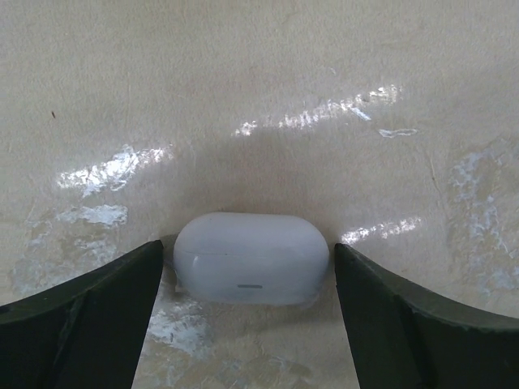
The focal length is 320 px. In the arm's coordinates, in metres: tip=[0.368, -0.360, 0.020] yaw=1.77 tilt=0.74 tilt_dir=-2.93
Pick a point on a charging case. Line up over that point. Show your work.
Charging case: pixel (235, 258)
Spot straight below the gripper: (247, 249)
Error right in the image ≈ -0.003 m
Error up in the image ≈ 0.002 m
Image right, in the arm's axes = (cos(yaw), sin(yaw)) = (cos(1.77), sin(1.77)) = (-0.198, 0.980)
Image up, in the arm's axes = (-sin(yaw), cos(yaw)) = (-0.980, -0.198)
Move = error right * image right + error up * image up = -0.003 * (-0.198, 0.980) + 0.002 * (-0.980, -0.198) = (-0.001, -0.003) m
Target = tip + move = (0.368, -0.360) + (-0.001, -0.003) = (0.367, -0.363) m
Length of the move = sqrt((-0.001)^2 + (-0.003)^2) = 0.003 m
Lined up to begin with (within 0.02 m)? 0.003 < 0.02, so yes
